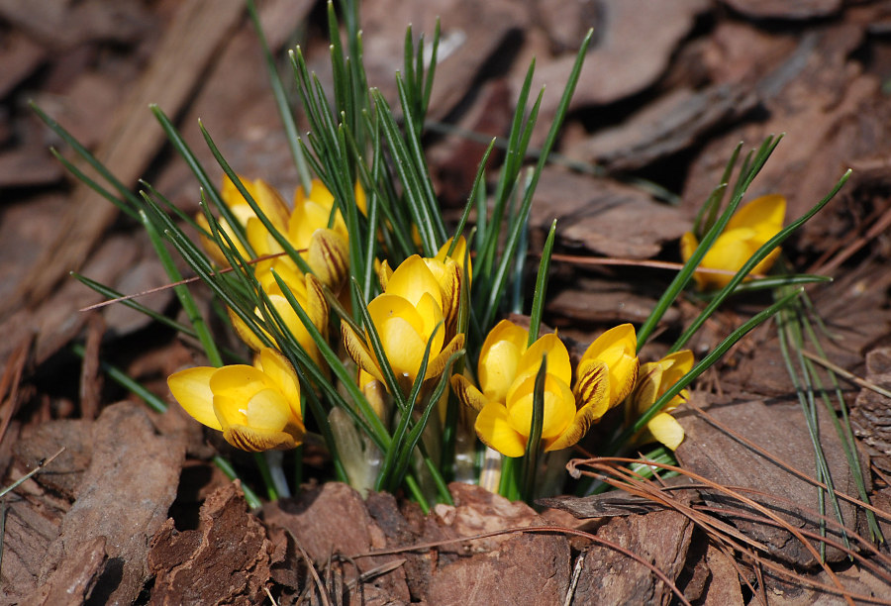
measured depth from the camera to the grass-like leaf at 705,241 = 23.1 cm
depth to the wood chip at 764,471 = 23.0 cm
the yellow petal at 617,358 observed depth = 21.7 cm
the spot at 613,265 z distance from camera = 28.7 cm
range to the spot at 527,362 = 21.5 cm
